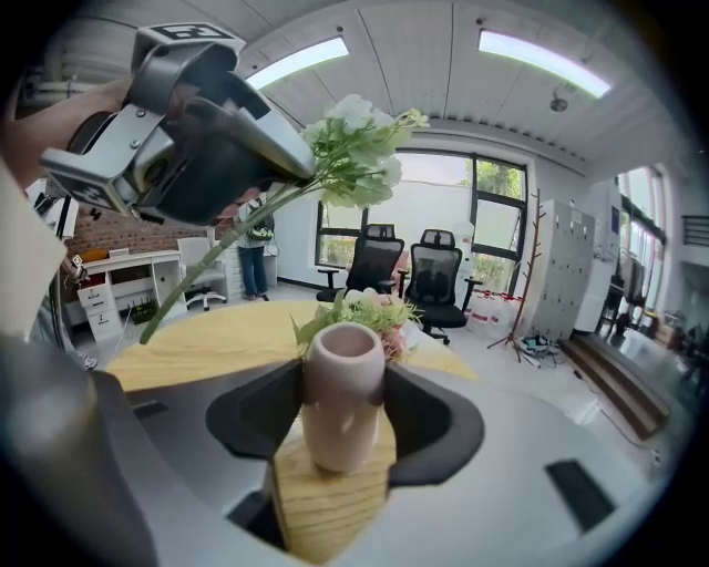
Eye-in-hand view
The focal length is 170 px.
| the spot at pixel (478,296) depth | 1.72 m |
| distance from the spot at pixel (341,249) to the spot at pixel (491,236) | 2.47 m |
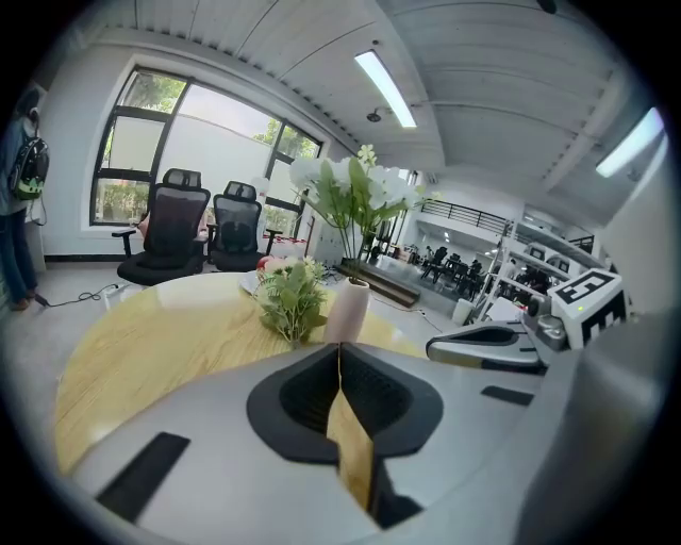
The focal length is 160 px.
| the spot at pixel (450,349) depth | 0.11 m |
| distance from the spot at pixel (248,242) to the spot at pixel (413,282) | 3.09 m |
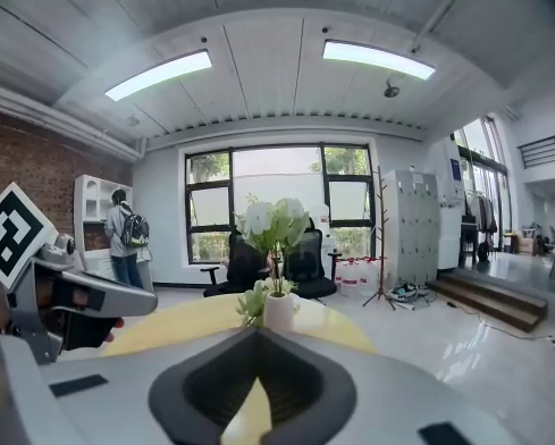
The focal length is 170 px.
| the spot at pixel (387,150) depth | 2.79 m |
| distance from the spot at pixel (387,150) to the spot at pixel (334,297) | 2.70 m |
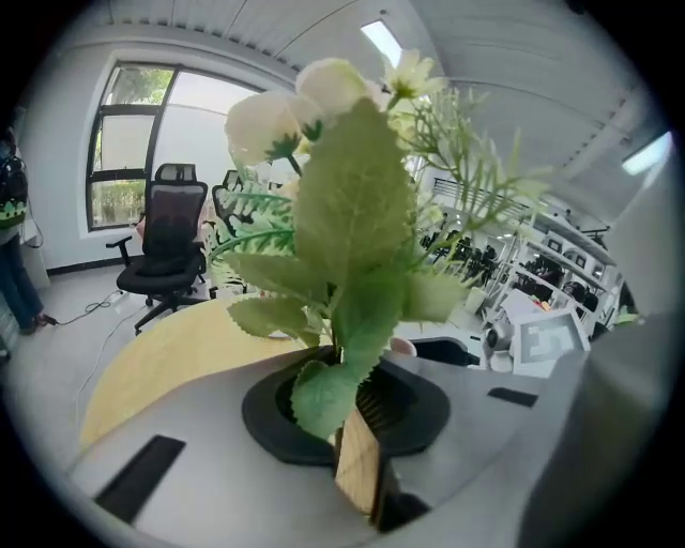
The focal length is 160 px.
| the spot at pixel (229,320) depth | 0.26 m |
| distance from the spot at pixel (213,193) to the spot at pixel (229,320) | 1.50 m |
